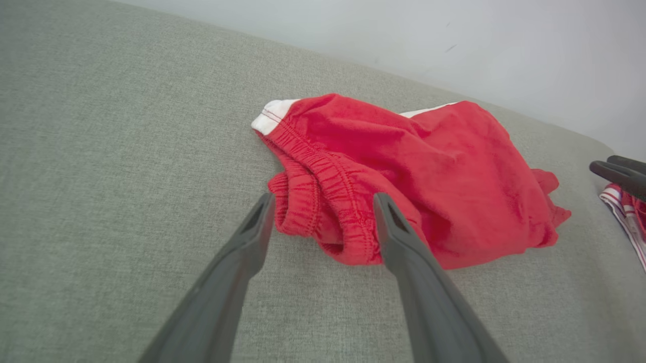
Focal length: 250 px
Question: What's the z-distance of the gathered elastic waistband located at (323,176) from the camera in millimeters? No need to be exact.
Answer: about 144 mm

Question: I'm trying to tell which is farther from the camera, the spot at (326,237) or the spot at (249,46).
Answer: the spot at (249,46)

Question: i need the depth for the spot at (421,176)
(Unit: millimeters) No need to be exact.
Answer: about 162 mm

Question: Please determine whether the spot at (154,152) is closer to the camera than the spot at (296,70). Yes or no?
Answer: yes

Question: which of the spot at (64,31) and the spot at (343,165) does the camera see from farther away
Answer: the spot at (64,31)

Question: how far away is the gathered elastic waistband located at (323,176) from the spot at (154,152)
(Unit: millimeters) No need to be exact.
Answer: about 119 mm

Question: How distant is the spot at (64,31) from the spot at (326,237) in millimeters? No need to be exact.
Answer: about 299 mm

